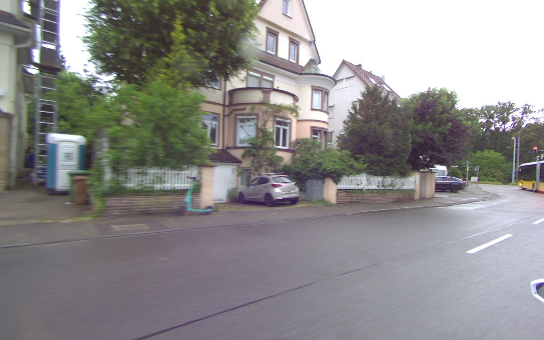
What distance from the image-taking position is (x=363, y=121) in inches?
625

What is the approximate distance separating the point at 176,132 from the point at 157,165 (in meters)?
1.22

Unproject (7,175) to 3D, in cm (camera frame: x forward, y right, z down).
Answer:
(1114, -1064, 12)

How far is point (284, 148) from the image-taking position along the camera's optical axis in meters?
17.9

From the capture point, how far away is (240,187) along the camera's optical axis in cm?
1519

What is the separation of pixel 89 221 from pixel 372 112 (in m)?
14.1

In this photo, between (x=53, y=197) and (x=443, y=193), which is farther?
(x=443, y=193)

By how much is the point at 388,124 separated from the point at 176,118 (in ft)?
37.9

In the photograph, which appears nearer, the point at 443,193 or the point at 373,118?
the point at 373,118

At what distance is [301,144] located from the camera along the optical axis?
18.2m

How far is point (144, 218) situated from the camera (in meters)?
7.97

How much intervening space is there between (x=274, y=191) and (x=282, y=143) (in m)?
8.64

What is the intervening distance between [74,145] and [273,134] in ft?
34.0

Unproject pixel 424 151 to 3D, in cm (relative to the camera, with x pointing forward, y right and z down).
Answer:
(1704, 916, -122)

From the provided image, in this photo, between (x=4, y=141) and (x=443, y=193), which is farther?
(x=443, y=193)

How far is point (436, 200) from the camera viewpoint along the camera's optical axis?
15464mm

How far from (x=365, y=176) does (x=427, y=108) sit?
6.35 m

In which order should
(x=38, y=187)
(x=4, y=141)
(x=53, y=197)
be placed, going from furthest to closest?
(x=38, y=187)
(x=4, y=141)
(x=53, y=197)

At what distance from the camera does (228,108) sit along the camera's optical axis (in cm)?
1787

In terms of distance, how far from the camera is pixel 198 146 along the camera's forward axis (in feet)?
33.3

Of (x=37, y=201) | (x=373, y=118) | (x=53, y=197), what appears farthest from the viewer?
(x=373, y=118)

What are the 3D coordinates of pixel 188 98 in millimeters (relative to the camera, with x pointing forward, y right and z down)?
(8232, -2535, -2096)

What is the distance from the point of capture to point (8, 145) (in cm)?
1123
